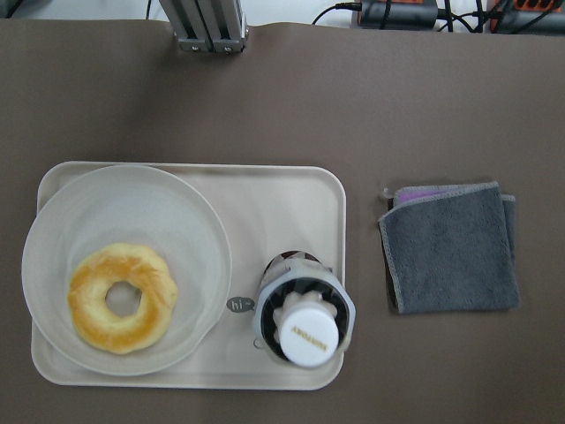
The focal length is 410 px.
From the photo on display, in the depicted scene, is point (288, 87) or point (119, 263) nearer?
point (119, 263)

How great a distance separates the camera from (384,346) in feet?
1.359

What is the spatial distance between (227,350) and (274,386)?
60 millimetres

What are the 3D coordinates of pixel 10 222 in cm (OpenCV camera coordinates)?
(-28.0, 1.2, 41.7)

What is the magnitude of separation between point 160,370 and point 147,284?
95mm

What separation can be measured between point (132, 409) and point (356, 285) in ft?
0.845

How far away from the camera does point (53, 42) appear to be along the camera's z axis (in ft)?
1.392

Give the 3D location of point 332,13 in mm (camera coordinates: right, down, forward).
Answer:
(60, -241, 499)

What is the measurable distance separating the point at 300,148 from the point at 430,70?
159mm

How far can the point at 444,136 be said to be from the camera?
0.424m

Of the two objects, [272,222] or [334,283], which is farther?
[272,222]

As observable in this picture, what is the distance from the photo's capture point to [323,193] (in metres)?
0.419

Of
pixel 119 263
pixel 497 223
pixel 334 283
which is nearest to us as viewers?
pixel 334 283

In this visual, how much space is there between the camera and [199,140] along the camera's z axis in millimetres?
421

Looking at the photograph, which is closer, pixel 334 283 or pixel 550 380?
pixel 334 283

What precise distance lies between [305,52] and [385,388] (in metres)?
0.354

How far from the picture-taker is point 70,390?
41.1 centimetres

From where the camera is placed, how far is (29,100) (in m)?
0.422

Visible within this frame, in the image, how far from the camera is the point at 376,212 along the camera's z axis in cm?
42.1

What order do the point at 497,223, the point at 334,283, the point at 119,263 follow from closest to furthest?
the point at 334,283
the point at 119,263
the point at 497,223

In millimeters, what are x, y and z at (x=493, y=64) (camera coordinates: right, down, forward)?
(221, -154, 428)

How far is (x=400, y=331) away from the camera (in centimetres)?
41.5

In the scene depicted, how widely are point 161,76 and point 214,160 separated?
104 mm
